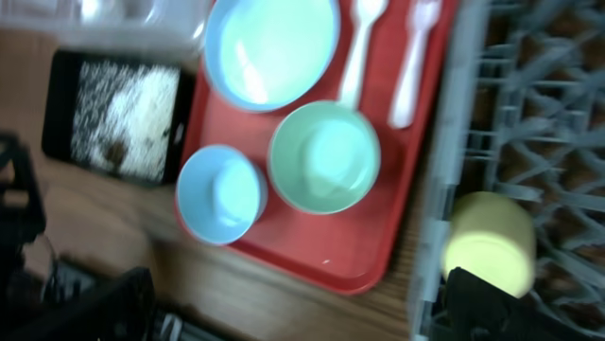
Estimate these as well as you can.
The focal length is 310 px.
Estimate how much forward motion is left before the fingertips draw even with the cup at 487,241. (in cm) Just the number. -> 10.5
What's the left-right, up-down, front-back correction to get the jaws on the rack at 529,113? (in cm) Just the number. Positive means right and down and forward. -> (21.7, 0.0, 21.4)
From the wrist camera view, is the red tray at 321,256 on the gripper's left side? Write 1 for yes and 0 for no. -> 0
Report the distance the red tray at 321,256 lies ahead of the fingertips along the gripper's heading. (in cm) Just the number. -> 22.2
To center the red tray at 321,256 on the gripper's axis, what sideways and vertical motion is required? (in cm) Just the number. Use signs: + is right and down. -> (2.6, 17.8)
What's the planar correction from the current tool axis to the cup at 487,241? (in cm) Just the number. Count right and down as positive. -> (13.3, 6.5)
